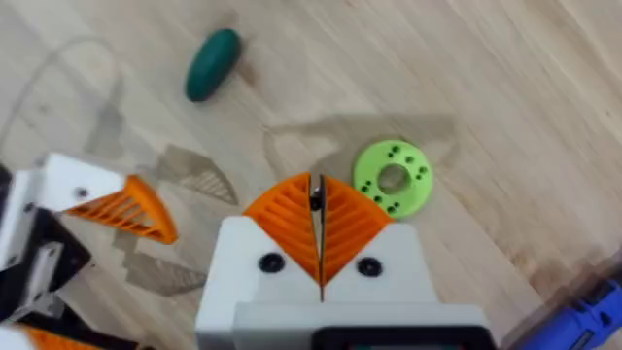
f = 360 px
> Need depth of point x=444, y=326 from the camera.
101 mm
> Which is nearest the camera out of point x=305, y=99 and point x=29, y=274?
Point x=29, y=274
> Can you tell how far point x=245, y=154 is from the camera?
424 mm
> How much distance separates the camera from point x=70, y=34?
411 mm
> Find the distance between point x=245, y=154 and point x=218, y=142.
35 mm
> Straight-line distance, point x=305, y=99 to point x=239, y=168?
114 mm
